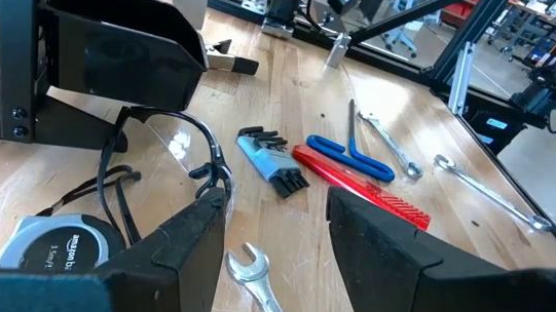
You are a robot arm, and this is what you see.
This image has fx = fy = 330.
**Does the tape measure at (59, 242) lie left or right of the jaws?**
left

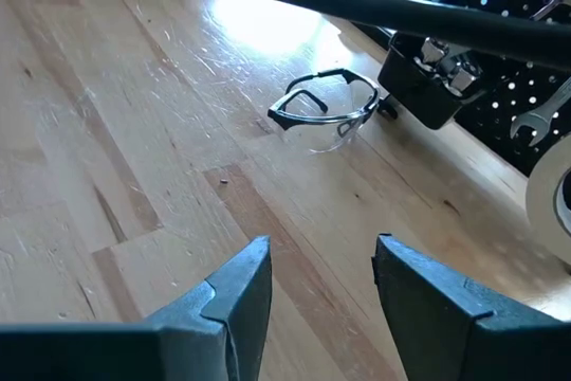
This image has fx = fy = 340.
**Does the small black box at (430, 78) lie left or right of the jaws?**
right

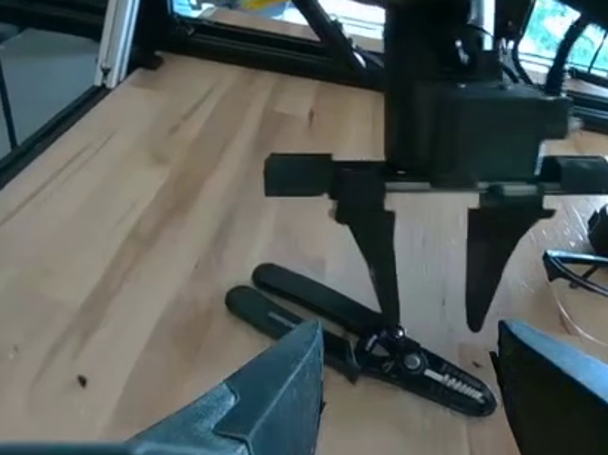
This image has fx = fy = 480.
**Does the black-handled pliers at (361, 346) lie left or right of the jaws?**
left

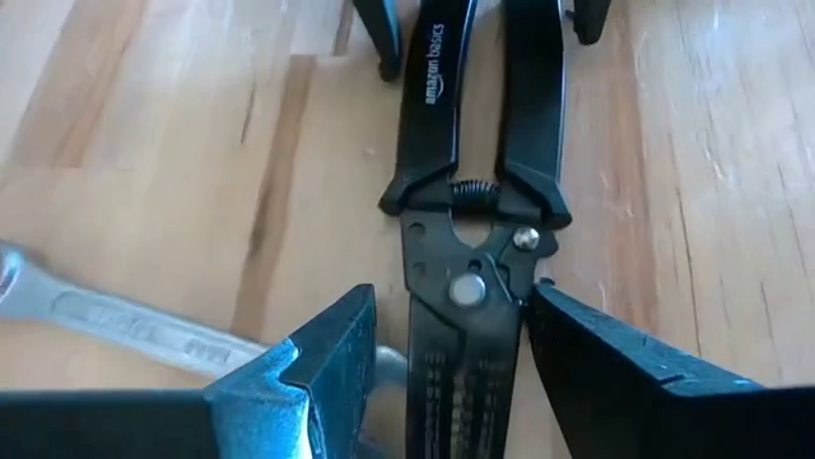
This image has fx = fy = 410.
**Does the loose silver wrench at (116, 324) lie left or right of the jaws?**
left

